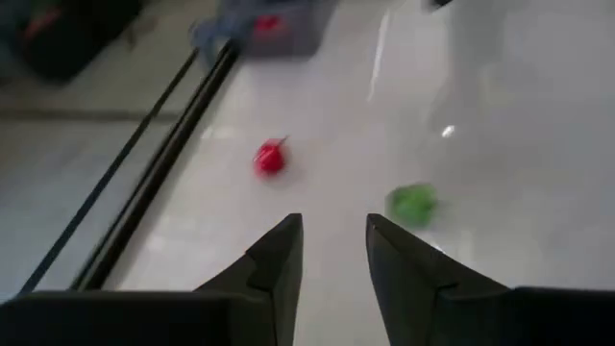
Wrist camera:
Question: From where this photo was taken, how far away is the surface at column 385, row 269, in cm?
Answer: Its depth is about 8.5cm.

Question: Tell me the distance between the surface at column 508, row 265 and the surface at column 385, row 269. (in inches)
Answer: roughly 7.4in

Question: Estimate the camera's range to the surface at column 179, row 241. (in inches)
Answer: 11.8in, roughly.

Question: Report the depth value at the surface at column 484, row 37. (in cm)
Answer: That's 37.5cm.

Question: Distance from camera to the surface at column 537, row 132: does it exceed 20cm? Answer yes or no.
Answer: Yes

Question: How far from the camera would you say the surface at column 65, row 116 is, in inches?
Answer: 87.3in, roughly.

